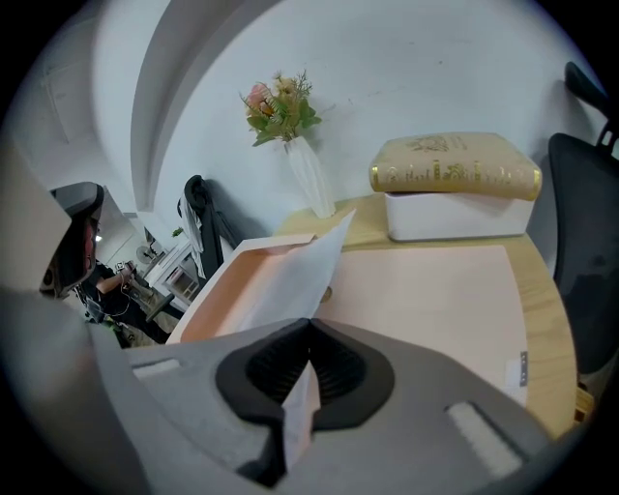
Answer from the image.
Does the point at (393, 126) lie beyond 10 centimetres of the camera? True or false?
True.
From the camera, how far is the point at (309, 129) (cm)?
32.9
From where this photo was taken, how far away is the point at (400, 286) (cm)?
17.6
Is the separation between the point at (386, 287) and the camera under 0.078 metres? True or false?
False.
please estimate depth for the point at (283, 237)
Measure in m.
0.300
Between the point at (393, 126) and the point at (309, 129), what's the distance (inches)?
8.2
